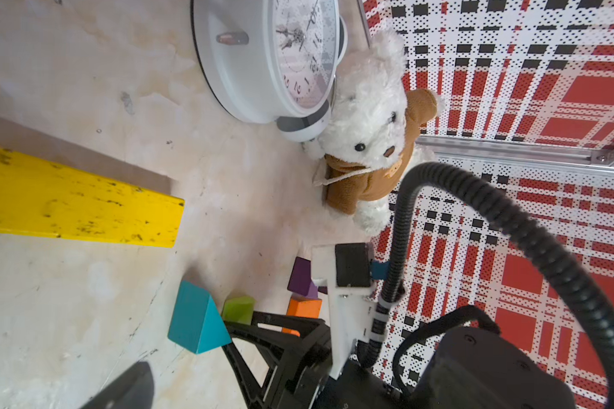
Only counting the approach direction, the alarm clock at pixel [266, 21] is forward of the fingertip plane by 12.6 cm.
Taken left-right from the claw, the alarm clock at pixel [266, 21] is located 1.4 cm to the left.
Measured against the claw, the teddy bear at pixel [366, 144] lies right.
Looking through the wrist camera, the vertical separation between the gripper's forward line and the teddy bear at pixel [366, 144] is 1.0 cm up.
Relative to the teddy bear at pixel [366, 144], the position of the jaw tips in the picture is lower.
